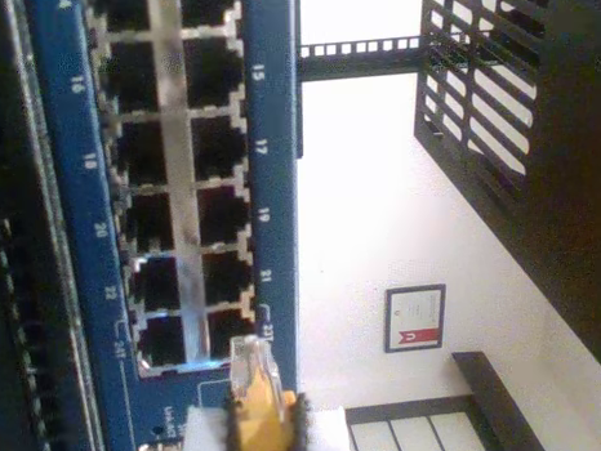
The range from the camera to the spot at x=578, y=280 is 14.9 in.
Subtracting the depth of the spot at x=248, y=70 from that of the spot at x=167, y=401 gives 1.2 in.
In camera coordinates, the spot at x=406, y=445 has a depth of 200.3 in.
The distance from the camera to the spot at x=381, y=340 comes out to 232.3 in.
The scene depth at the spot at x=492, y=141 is 19.4 in.
